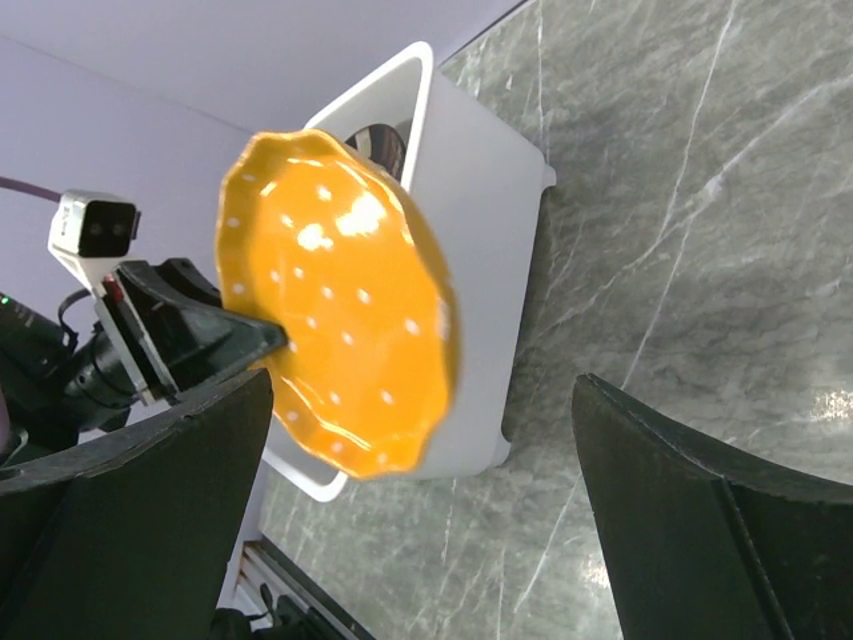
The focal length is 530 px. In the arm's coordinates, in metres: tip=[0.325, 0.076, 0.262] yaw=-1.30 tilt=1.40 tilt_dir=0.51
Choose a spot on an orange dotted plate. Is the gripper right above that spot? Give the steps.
Orange dotted plate: pixel (327, 252)
Spot straight below the gripper: (795, 458)
Error right in the image ≈ -0.120 m
Error up in the image ≈ 0.105 m
Image right, in the arm's axes = (cos(yaw), sin(yaw)) = (cos(-1.30), sin(-1.30)) = (0.267, -0.964)
Image up, in the arm's axes = (-sin(yaw), cos(yaw)) = (0.964, 0.267)
Move = error right · image right + error up · image up = -0.120 · (0.267, -0.964) + 0.105 · (0.964, 0.267) = (0.069, 0.144) m
New position = tip + move = (0.325, 0.076) + (0.069, 0.144) = (0.394, 0.220) m
Distance to move = √(0.069² + 0.144²) = 0.160 m
Lined up (within 0.02 m)? 0.160 ≥ 0.02, so no
